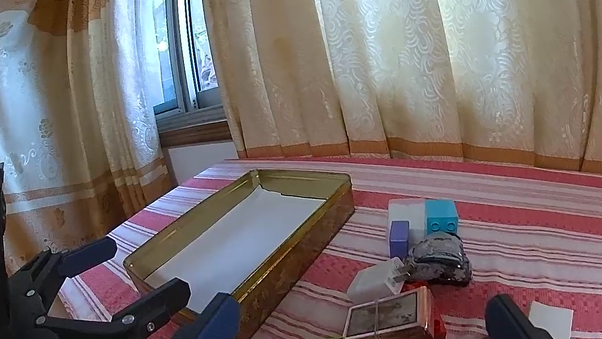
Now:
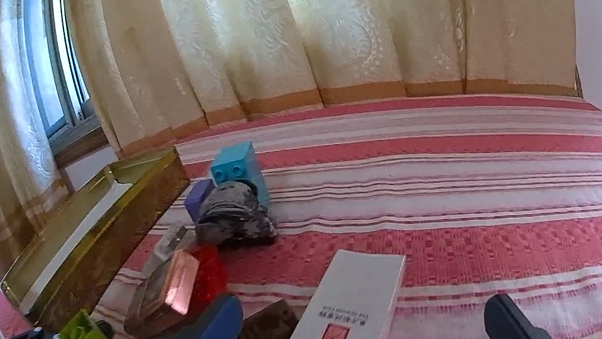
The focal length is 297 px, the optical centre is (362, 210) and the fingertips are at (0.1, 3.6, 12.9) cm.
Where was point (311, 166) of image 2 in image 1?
[476, 222]
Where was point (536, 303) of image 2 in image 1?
out of view
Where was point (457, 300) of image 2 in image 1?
out of view
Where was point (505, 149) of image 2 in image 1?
out of view
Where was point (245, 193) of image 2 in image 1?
[461, 246]
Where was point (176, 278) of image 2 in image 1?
[426, 311]
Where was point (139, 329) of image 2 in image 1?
out of view
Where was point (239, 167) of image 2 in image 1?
[453, 223]
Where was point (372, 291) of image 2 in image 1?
[556, 331]
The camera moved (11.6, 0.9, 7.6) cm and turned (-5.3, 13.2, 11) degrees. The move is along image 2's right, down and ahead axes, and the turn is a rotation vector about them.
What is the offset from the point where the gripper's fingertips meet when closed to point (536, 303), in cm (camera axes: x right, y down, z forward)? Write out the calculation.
Match in image 1: out of view, so can't triangulate
Estimated depth: about 14.5 cm
Right of the camera: about 10.1 cm
Down from the camera: about 5.4 cm
Offset = (right, down, depth) - fingertips = (10.1, 5.4, 14.5) - (0.1, 3.6, 12.9) = (10.0, 1.8, 1.6) cm
Is that point where the fingertips would close? no
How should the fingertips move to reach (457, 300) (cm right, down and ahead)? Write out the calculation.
Match in image 1: out of view, so can't triangulate
Estimated depth: about 15.9 cm
Right of the camera: about 5.5 cm
Down from the camera: about 5.2 cm
Offset = (right, down, depth) - fingertips = (5.5, 5.2, 15.9) - (0.1, 3.6, 12.9) = (5.4, 1.6, 3.0) cm
Is that point where the fingertips would close? no
